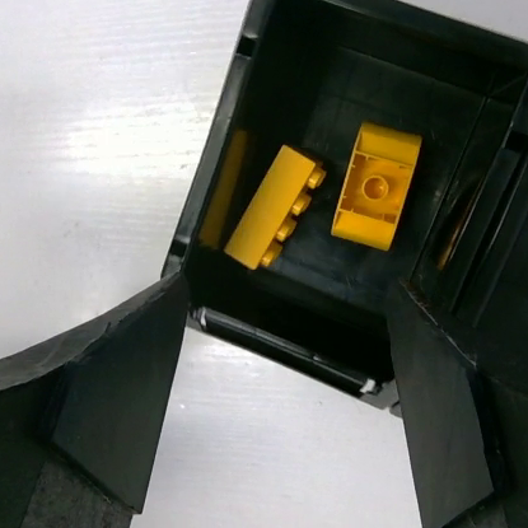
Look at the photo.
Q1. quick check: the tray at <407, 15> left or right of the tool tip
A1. It's right for the tray at <407, 15>.

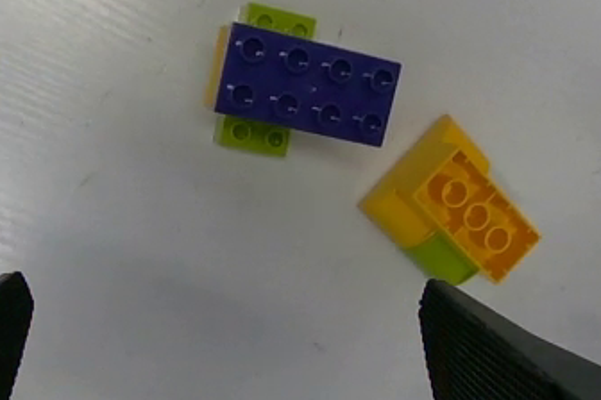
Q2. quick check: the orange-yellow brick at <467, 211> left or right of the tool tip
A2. It's right for the orange-yellow brick at <467, 211>.

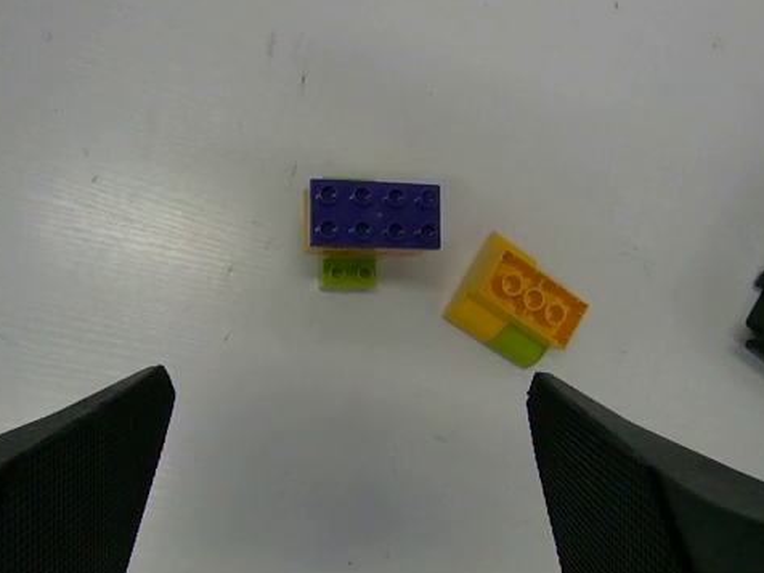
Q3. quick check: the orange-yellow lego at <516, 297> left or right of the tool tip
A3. It's right for the orange-yellow lego at <516, 297>.

